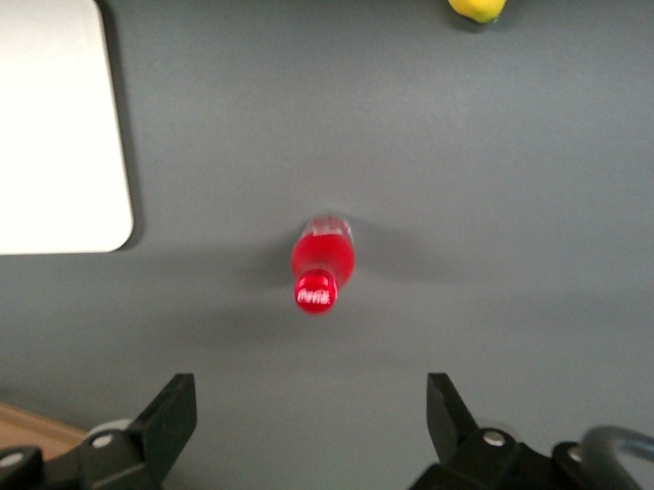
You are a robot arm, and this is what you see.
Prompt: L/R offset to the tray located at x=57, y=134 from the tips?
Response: 11.0 inches to the left

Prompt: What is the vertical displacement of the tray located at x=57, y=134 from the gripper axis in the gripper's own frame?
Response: 5.4 inches up

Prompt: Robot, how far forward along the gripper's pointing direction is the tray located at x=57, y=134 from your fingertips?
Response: 10.7 inches

